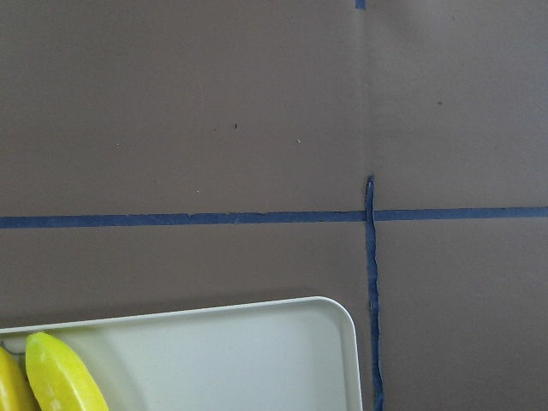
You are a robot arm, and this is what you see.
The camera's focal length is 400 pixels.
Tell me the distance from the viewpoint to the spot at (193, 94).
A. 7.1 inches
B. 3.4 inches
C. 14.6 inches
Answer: C. 14.6 inches
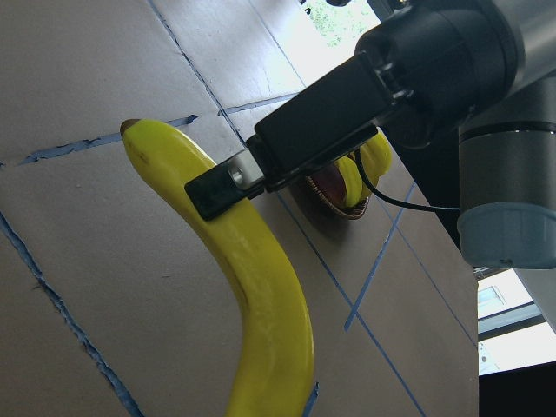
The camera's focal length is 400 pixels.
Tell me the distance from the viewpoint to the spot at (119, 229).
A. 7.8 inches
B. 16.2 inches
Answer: B. 16.2 inches
